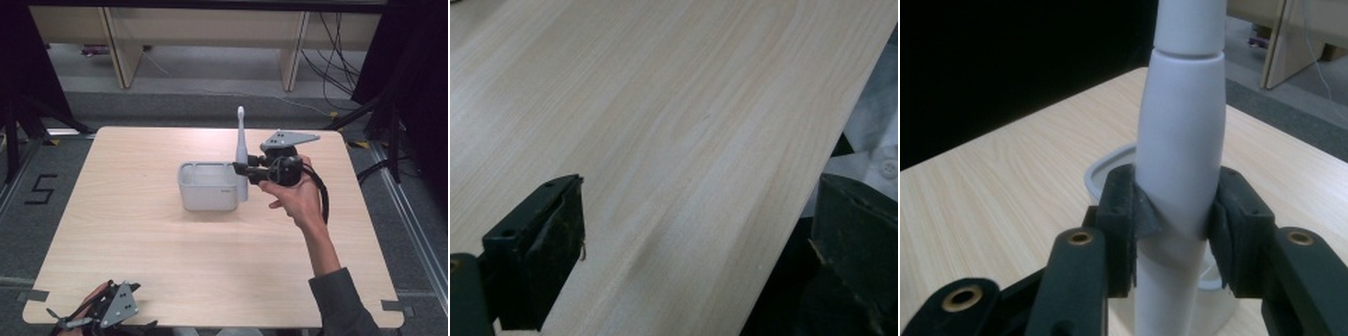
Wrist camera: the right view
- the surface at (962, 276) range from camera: 335 mm.
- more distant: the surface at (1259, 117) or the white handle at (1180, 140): The surface at (1259, 117).
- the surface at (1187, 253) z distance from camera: 93 mm.
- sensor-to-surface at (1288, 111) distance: 1623 mm.
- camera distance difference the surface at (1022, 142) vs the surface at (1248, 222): 420 mm.
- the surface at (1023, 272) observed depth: 329 mm.
